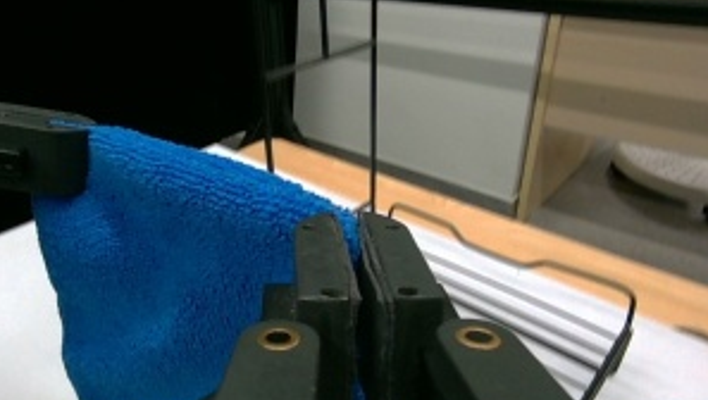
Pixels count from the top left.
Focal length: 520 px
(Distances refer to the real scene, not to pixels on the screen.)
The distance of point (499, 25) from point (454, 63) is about seventeen centimetres.
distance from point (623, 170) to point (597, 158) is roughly twenty-three centimetres
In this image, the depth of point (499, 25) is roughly one hundred forty-three centimetres.
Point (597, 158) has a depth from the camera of two hundred centimetres.
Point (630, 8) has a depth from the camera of ninety-six centimetres.
